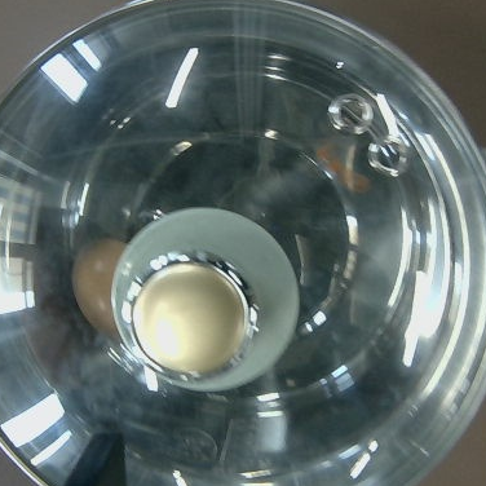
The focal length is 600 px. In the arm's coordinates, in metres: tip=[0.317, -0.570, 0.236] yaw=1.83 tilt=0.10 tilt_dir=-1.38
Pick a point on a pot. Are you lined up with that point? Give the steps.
Pot: pixel (221, 248)
Where the gripper would land: (310, 295)
Gap right in the image ≈ -0.029 m
Gap up in the image ≈ 0.045 m
Image right, in the arm's axes = (cos(yaw), sin(yaw)) = (cos(1.83), sin(1.83)) = (-0.256, 0.967)
Image up, in the arm's axes = (-sin(yaw), cos(yaw)) = (-0.967, -0.256)
Move = gap right × image right + gap up × image up = -0.029 × (-0.256, 0.967) + 0.045 × (-0.967, -0.256) = (-0.036, -0.040) m
Goal = tip + move = (0.317, -0.570) + (-0.036, -0.040) = (0.281, -0.610) m
Distance to move = √((-0.036)² + (-0.040)²) = 0.054 m
Lined up (within 0.02 m)? 0.054 ≥ 0.02, so no
